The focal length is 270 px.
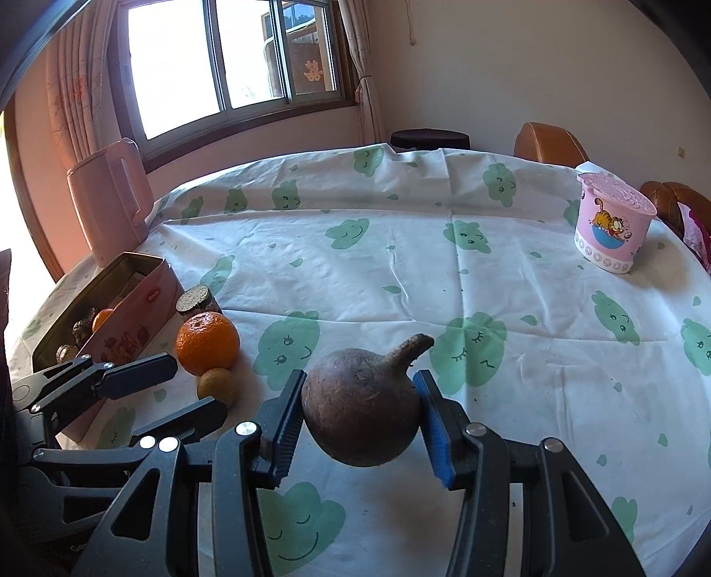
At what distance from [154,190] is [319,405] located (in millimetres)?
1337

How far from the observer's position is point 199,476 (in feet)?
0.199

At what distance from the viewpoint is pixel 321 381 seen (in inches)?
3.72

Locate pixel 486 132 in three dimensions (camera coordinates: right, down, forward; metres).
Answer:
(1.060, -1.440, 1.746)

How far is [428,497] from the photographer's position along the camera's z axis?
0.331 feet

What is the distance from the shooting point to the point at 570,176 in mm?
265

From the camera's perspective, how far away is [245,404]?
149 mm

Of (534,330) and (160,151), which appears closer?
(534,330)

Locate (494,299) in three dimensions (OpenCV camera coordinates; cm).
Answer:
(10.2, -0.5, 18.7)

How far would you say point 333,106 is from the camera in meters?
1.648

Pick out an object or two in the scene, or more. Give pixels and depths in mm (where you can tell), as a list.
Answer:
- brown stemmed fruit (362, 406): 84 mm
- pink jug (111, 200)
- pink cartoon cup (611, 224)

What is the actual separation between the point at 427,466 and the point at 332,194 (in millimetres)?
321

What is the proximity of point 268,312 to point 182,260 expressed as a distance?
0.608 feet

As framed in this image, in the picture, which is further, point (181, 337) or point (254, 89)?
point (254, 89)

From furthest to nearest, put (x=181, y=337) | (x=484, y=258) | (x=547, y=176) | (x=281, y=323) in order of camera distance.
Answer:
1. (x=547, y=176)
2. (x=484, y=258)
3. (x=281, y=323)
4. (x=181, y=337)

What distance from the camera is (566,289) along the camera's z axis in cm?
18.9

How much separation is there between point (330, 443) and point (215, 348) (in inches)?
4.14

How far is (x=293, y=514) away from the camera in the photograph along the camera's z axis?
10.1 centimetres
